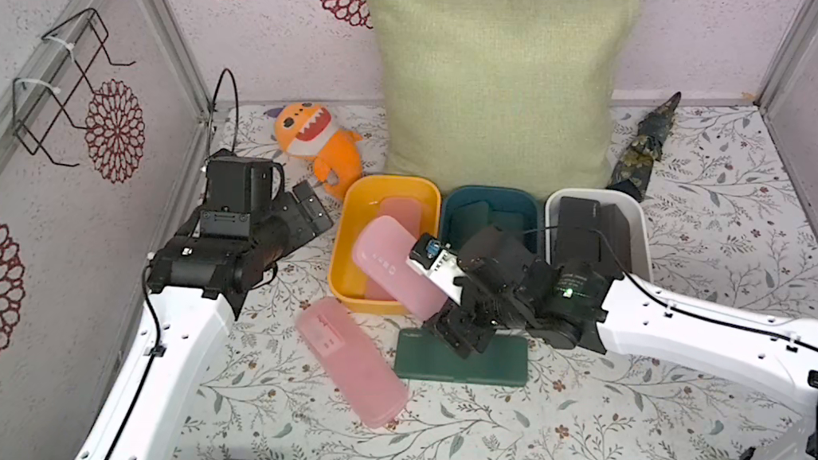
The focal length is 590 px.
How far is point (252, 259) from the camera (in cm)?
55.7
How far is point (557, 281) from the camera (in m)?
0.597
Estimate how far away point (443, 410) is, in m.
0.849
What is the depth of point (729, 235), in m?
1.040
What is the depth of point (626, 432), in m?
0.834
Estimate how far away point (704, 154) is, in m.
1.155
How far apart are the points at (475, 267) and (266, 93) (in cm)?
81.7
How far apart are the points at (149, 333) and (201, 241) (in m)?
0.092
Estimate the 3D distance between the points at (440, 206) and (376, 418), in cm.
34.2
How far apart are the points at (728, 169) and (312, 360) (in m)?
0.825
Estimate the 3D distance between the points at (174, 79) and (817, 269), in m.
1.235
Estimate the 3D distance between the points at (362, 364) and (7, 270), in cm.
47.4
